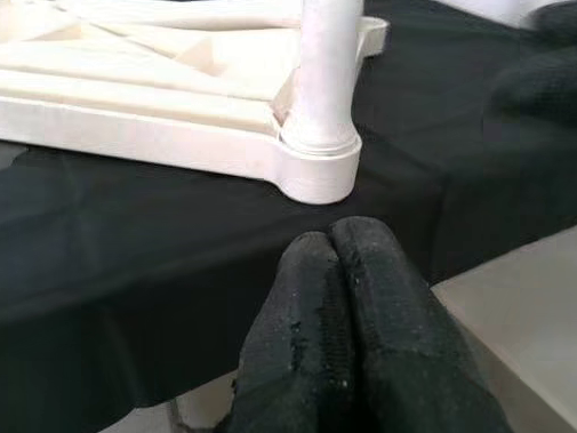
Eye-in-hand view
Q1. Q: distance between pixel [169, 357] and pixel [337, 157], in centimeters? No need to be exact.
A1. 15

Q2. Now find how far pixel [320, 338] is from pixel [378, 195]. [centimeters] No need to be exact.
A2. 25

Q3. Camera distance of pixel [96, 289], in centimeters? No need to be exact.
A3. 24

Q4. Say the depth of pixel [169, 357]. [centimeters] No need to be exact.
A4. 27

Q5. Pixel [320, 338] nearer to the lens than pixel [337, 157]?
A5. yes

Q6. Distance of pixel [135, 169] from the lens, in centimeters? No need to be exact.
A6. 32

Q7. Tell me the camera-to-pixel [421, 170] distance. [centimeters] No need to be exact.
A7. 33

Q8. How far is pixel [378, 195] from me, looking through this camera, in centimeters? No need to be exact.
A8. 30

